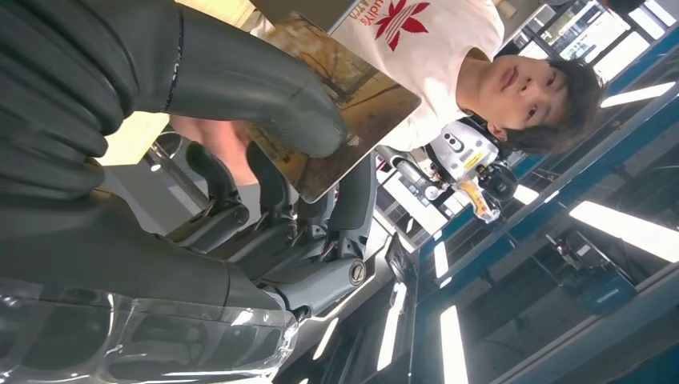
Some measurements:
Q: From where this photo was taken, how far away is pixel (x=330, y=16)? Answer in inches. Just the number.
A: 10.8
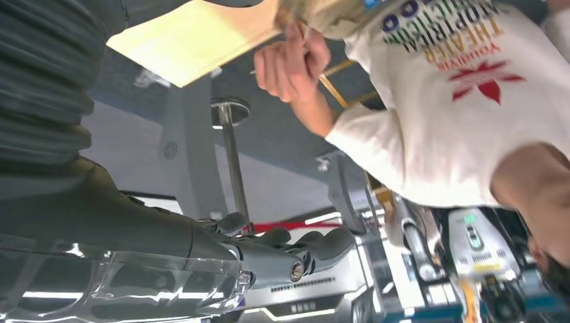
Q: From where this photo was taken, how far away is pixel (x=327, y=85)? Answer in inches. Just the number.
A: 85.6
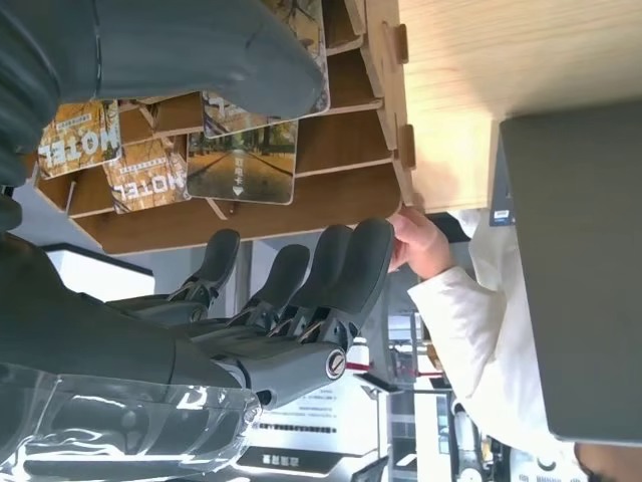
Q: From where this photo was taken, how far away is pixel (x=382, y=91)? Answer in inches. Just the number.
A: 6.5
